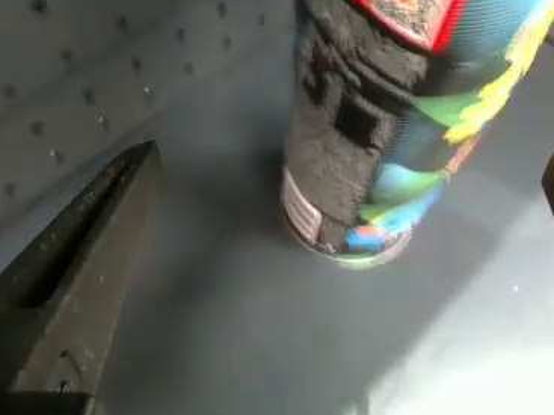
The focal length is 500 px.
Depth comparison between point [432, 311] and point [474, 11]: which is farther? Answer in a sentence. Comparing point [474, 11] and point [432, 311], the more distant object is point [432, 311].
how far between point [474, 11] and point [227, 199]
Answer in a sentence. The real-world distance between point [474, 11] and point [227, 199] is approximately 16.4 cm.
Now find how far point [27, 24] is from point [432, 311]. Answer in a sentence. The direct distance between point [432, 311] and point [27, 24] works out to 19.1 cm.
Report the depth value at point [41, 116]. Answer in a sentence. Seen from the camera, point [41, 116] lies at a depth of 20.0 cm.
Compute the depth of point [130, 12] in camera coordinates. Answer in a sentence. The distance between the camera and point [130, 12] comes out to 19.1 cm.
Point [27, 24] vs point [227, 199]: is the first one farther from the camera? Nope
